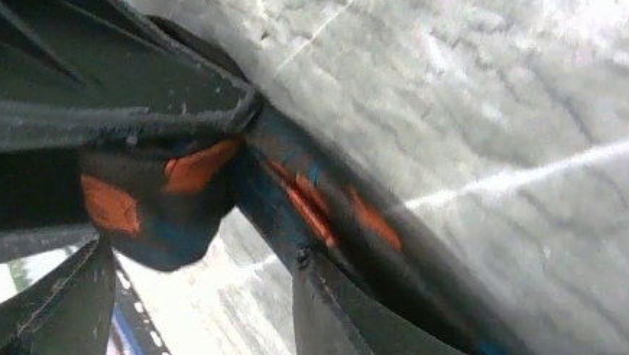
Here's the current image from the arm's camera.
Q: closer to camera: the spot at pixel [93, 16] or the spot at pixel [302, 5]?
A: The spot at pixel [302, 5]
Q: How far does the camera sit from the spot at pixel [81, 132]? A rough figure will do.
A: 13 centimetres
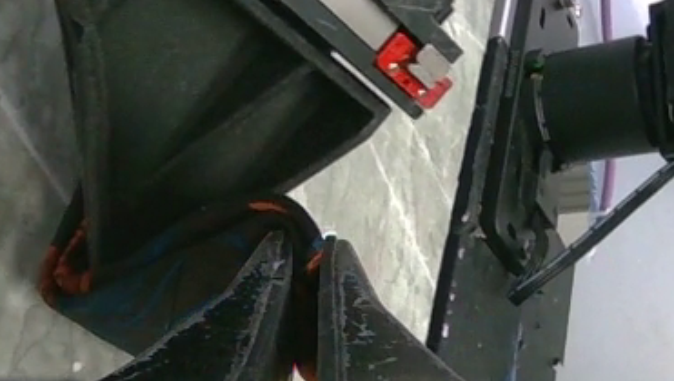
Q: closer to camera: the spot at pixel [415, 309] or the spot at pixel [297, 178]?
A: The spot at pixel [297, 178]
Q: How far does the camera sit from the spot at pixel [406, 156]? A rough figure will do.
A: 33 centimetres
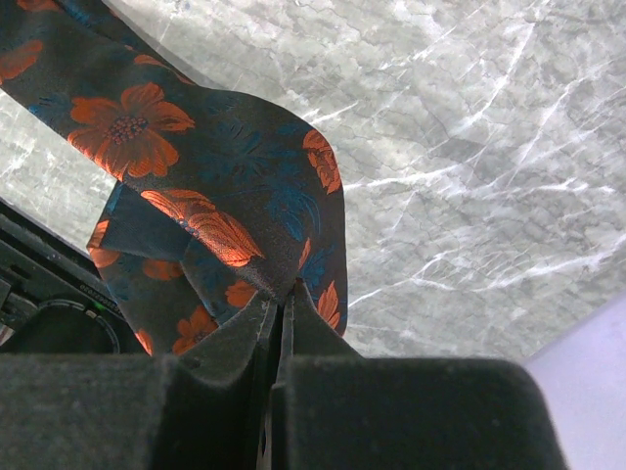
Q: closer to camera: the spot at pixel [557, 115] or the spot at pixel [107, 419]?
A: The spot at pixel [107, 419]
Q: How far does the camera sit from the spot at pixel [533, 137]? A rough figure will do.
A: 24 centimetres
